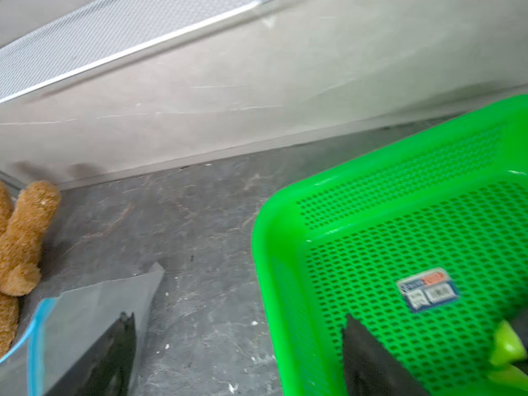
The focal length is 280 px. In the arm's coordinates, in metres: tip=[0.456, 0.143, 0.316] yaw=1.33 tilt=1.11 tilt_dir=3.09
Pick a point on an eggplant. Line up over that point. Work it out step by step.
Eggplant: pixel (519, 336)
Spot straight below the gripper: (328, 366)
Gap right in the image ~ 0.180 m
Gap up in the image ~ 0.022 m
Image right, in the arm's axes = (cos(yaw), sin(yaw)) = (cos(1.33), sin(1.33)) = (0.238, 0.971)
Image up, in the arm's axes = (-sin(yaw), cos(yaw)) = (-0.971, 0.238)
Move = gap right * image right + gap up * image up = 0.180 * (0.238, 0.971) + 0.022 * (-0.971, 0.238) = (0.021, 0.180) m
Target = tip + move = (0.456, 0.143) + (0.021, 0.180) = (0.477, 0.323) m
Distance to move = sqrt(0.021**2 + 0.180**2) = 0.181 m
Already lined up (within 0.02 m)? 0.181 >= 0.02, so no
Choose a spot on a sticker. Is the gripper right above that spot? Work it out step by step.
Sticker: pixel (428, 290)
Spot straight below the gripper: (328, 366)
Gap right in the image ~ 0.122 m
Gap up in the image ~ 0.069 m
Image right, in the arm's axes = (cos(yaw), sin(yaw)) = (cos(1.33), sin(1.33)) = (0.238, 0.971)
Image up, in the arm's axes = (-sin(yaw), cos(yaw)) = (-0.971, 0.238)
Move = gap right * image right + gap up * image up = 0.122 * (0.238, 0.971) + 0.069 * (-0.971, 0.238) = (-0.038, 0.135) m
Target = tip + move = (0.456, 0.143) + (-0.038, 0.135) = (0.418, 0.278) m
Distance to move = sqrt((-0.038)**2 + 0.135**2) = 0.140 m
Lined up (within 0.02 m)? 0.140 >= 0.02, so no
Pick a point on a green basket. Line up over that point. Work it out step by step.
Green basket: pixel (510, 193)
Spot straight below the gripper: (328, 366)
Gap right in the image ~ 0.243 m
Gap up in the image ~ 0.164 m
Image right, in the arm's axes = (cos(yaw), sin(yaw)) = (cos(1.33), sin(1.33)) = (0.238, 0.971)
Image up, in the arm's axes = (-sin(yaw), cos(yaw)) = (-0.971, 0.238)
Move = gap right * image right + gap up * image up = 0.243 * (0.238, 0.971) + 0.164 * (-0.971, 0.238) = (-0.101, 0.275) m
Target = tip + move = (0.456, 0.143) + (-0.101, 0.275) = (0.355, 0.418) m
Distance to move = sqrt((-0.101)**2 + 0.275**2) = 0.293 m
Already lined up (within 0.02 m)? 0.293 >= 0.02, so no
